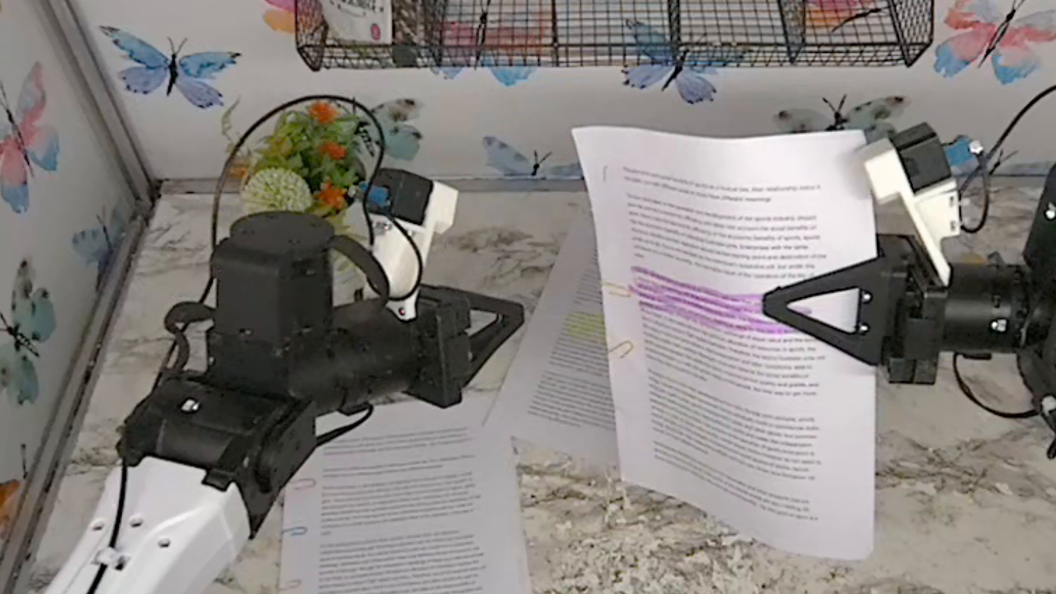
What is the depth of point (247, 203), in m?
1.003
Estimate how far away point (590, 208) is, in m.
0.743
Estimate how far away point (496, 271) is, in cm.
114.9
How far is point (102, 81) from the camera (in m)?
1.139
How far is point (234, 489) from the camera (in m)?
0.526
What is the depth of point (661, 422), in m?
0.790
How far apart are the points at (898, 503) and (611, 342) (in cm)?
36.5
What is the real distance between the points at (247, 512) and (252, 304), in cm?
10.9
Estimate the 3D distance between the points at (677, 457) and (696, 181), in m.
0.232
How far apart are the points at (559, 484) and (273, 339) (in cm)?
46.7
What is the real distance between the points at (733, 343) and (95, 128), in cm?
81.7
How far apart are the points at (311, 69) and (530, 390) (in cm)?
36.9
